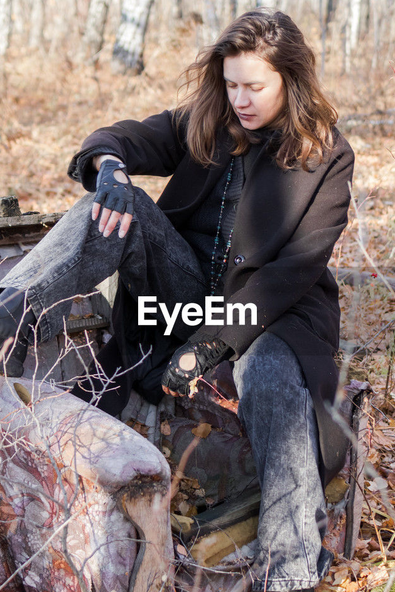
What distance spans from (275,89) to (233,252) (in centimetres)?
71

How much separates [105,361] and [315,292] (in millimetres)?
1010

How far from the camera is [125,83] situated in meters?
10.9

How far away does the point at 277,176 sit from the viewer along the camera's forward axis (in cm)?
267

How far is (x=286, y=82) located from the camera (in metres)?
2.61

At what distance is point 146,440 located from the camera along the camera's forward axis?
1.90 m

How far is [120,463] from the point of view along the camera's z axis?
1.77m

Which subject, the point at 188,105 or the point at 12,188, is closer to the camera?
the point at 188,105

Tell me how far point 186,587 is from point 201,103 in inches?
80.9

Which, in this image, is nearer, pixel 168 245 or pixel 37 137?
pixel 168 245

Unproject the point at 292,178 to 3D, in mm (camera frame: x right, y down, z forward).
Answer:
(401, -497, 2620)

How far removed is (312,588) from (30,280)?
4.93 ft

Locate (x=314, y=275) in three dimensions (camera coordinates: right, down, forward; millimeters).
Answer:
(466, -82, 2463)

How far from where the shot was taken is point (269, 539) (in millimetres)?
2122

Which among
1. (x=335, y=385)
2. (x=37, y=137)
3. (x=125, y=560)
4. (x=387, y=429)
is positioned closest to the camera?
(x=125, y=560)

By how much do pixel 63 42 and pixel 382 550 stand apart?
44.0ft

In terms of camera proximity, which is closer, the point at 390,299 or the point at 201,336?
the point at 201,336

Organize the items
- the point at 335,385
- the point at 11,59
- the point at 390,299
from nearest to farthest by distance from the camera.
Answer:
the point at 335,385 → the point at 390,299 → the point at 11,59

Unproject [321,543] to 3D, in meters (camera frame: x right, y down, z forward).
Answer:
(0.46, 0.92, 2.27)

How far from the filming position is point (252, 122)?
2.69 meters

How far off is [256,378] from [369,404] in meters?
0.60

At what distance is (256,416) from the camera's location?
7.24ft

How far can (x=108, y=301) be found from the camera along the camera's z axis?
3.20 metres
